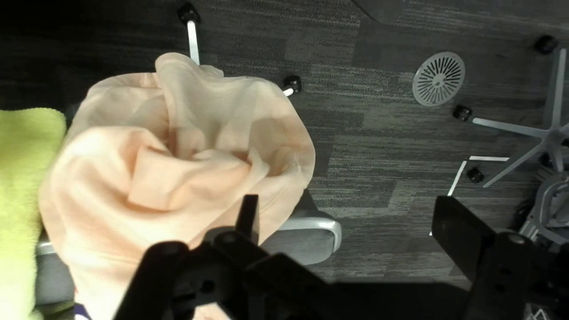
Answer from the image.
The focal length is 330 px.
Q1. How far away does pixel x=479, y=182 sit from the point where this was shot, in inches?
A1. 63.7 in.

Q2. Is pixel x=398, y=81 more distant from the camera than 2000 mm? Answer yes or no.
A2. No

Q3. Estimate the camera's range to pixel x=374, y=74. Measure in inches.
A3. Roughly 51.2 in from the viewpoint.

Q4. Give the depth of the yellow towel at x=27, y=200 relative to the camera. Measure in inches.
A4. Maybe 7.9 in.

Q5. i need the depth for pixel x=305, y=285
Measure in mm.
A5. 85 mm, roughly.

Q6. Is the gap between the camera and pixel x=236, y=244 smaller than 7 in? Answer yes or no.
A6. Yes

